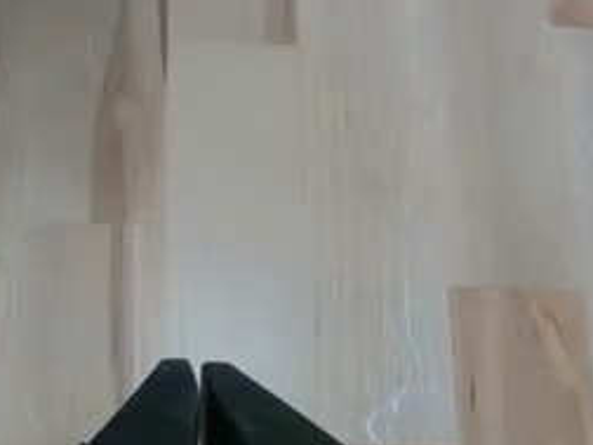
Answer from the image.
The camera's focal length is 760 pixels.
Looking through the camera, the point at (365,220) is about 24.7 cm away.
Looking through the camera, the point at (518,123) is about 27.1 cm away.
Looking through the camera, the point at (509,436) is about 23.9 cm away.
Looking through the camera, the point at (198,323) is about 22.4 cm away.
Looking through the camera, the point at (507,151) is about 26.7 cm away.
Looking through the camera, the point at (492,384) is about 24.2 cm away.
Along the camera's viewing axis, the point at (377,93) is 26.2 cm out.
